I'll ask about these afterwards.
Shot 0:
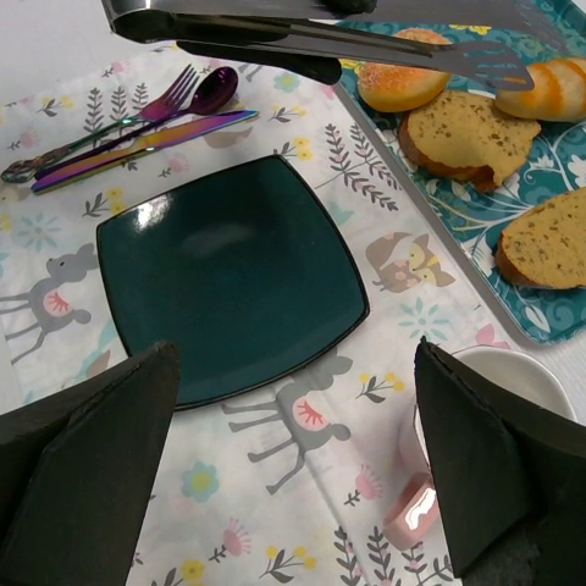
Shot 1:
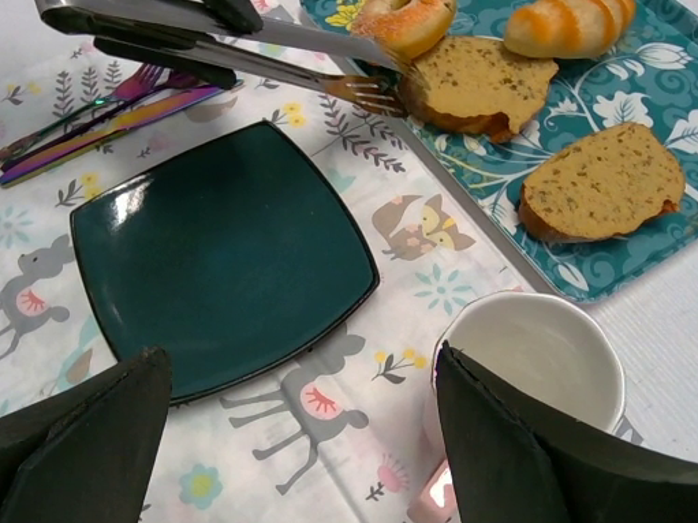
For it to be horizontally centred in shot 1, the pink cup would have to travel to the left.
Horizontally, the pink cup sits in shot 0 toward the right.
